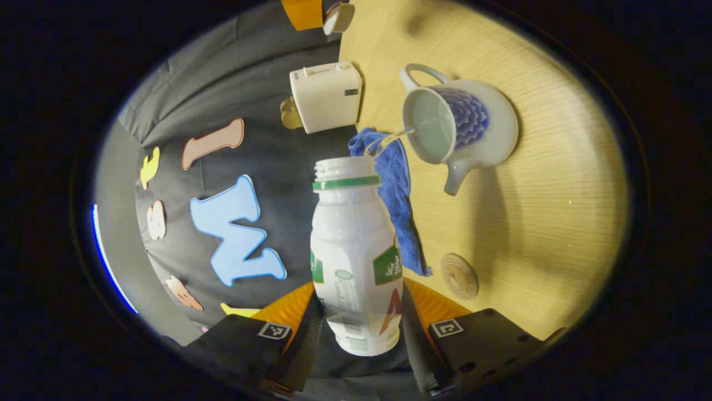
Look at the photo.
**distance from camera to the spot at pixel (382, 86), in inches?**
Roughly 11in.

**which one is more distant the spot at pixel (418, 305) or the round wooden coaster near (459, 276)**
The round wooden coaster near (459, 276).

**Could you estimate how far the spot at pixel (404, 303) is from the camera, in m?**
Roughly 0.10m.

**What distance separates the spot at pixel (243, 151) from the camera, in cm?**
Roughly 49cm.

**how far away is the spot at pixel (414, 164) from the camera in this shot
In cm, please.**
Roughly 29cm.

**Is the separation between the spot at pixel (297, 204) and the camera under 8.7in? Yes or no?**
No.

